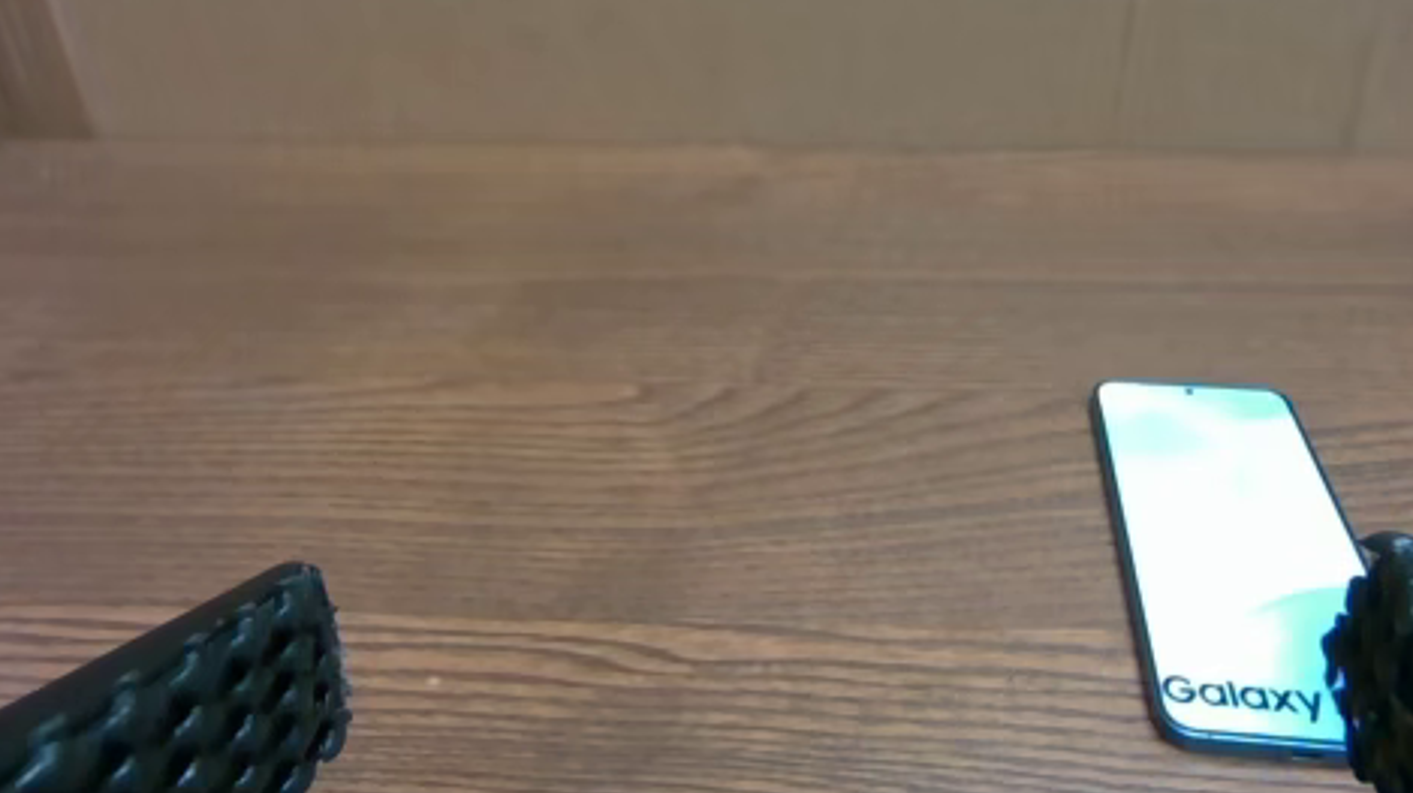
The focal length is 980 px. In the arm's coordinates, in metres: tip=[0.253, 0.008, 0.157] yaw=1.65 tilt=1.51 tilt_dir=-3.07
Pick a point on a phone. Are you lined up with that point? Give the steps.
Phone: at (1242, 559)
Where the gripper would land if lowered straight down: below the image
Error right in the image ≈ 0.140 m
Error up in the image ≈ 0.159 m
Image right, in the arm's axes = (cos(yaw), sin(yaw)) = (cos(1.65), sin(1.65)) = (-0.079, 0.997)
Image up, in the arm's axes = (-sin(yaw), cos(yaw)) = (-0.997, -0.079)
Move = error right × image right + error up × image up = 0.140 × (-0.079, 0.997) + 0.159 × (-0.997, -0.079) = (-0.170, 0.127) m
Target = tip + move = (0.253, 0.008) + (-0.170, 0.127) = (0.083, 0.135) m
Length of the move = √((-0.170)² + 0.127²) = 0.212 m
Lined up (within 0.02 m)? 0.212 ≥ 0.02, so no
